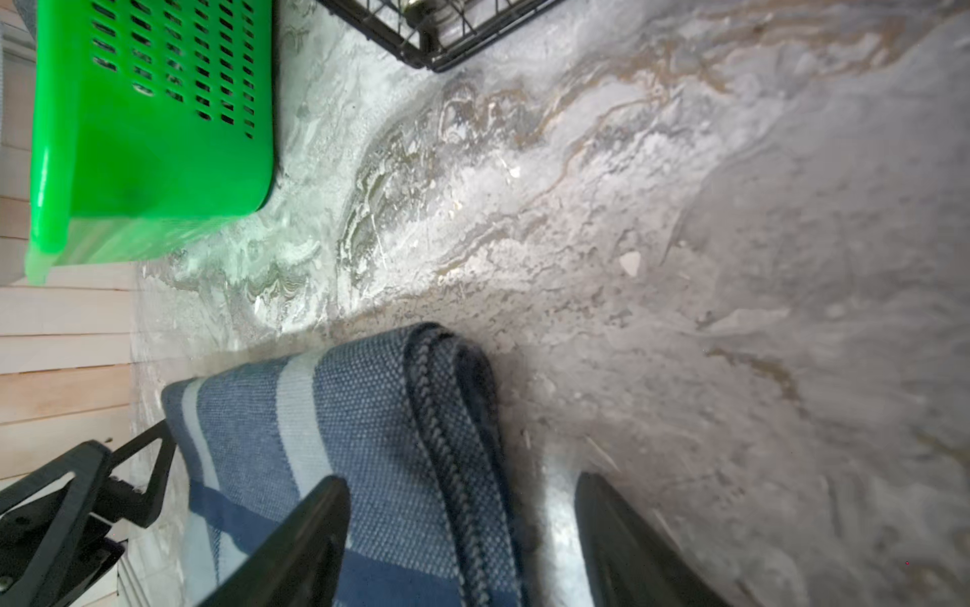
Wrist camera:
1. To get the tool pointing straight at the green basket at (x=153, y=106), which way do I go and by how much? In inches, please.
Move 6.0 inches left and 3.7 inches up.
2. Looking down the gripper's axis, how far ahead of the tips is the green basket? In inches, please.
4.7 inches from the fingertips.
